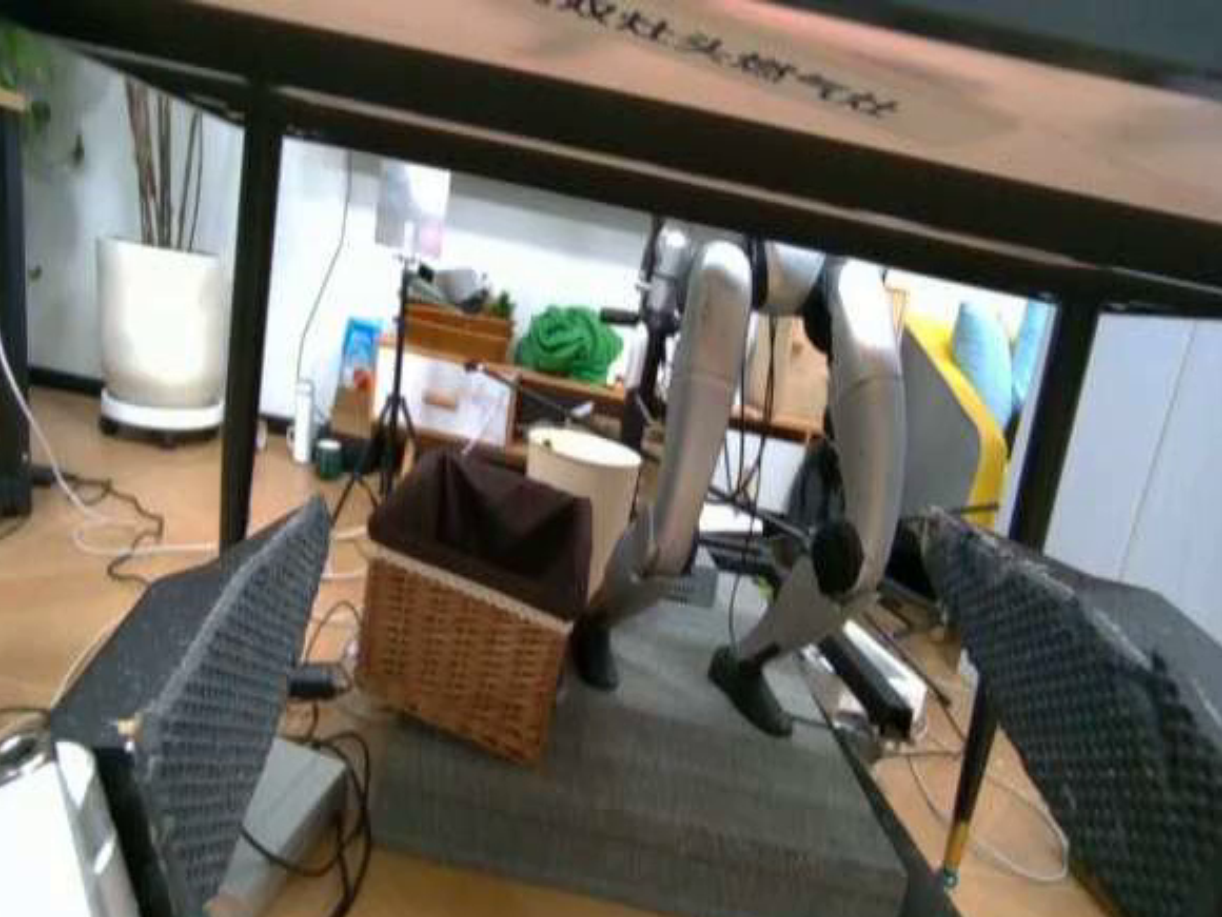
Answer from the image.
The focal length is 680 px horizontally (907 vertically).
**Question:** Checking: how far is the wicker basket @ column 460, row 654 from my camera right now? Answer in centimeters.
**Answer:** Close to 98.8 centimeters.

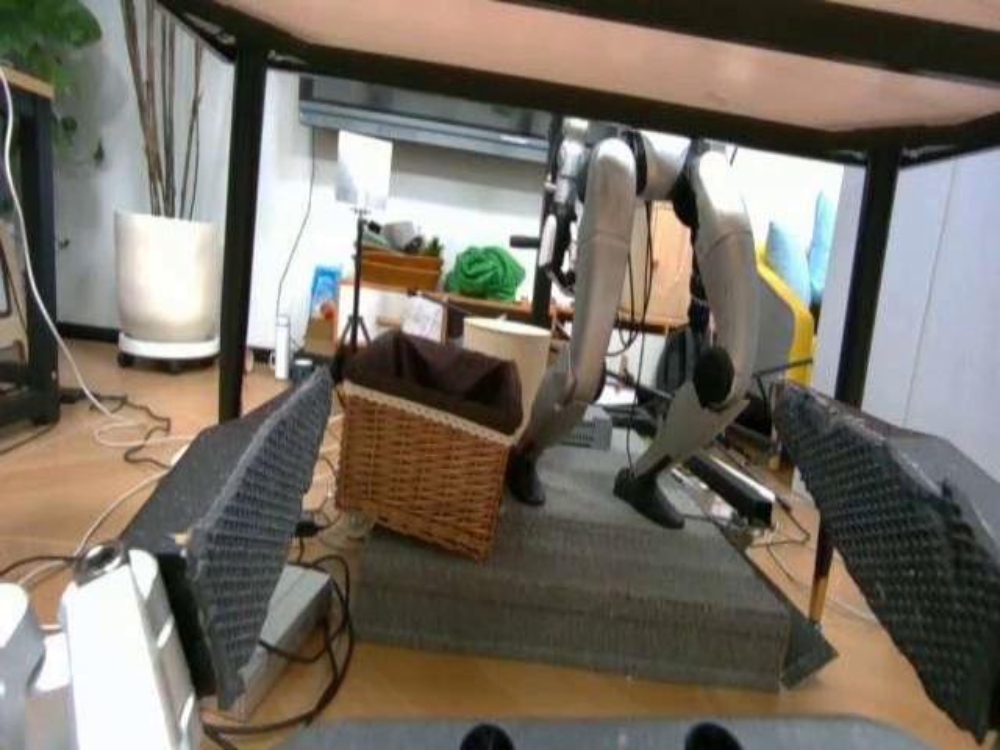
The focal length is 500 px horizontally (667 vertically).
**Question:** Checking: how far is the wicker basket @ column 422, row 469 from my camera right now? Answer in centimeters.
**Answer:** Close to 89.6 centimeters.

